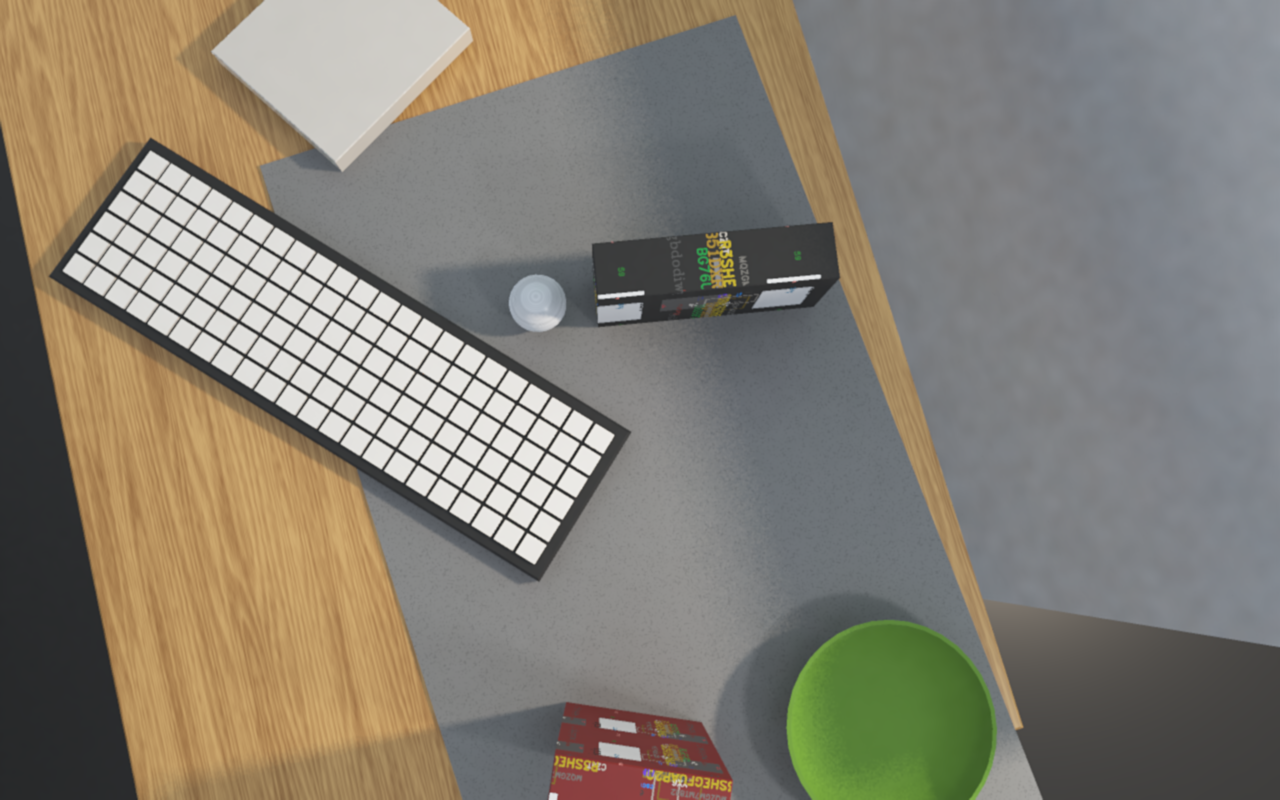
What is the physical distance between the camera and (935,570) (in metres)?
0.743

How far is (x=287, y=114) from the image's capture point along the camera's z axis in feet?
2.466

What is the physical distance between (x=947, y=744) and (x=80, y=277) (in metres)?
0.728

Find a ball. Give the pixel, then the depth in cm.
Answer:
[537,303], 71.7 cm

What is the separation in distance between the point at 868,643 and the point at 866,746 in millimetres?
75

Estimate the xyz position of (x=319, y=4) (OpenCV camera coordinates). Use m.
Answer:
(-0.250, -0.309, 0.765)

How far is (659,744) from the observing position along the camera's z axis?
61.5cm

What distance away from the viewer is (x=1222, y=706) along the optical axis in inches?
63.04

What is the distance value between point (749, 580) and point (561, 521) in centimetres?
14.8

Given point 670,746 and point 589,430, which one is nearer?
point 670,746

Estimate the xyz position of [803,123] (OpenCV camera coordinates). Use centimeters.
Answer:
(13.2, -22.3, 79.1)

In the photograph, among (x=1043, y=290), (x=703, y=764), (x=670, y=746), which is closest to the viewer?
(x=703, y=764)

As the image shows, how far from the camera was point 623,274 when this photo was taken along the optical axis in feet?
2.211

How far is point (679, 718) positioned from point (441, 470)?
0.253 meters

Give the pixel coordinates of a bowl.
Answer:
(891, 717)

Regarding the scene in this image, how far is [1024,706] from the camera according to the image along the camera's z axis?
5.215 ft

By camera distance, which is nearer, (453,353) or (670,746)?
(670,746)

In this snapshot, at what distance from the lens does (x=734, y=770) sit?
71.7 centimetres

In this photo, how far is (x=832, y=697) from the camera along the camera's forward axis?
0.723 meters
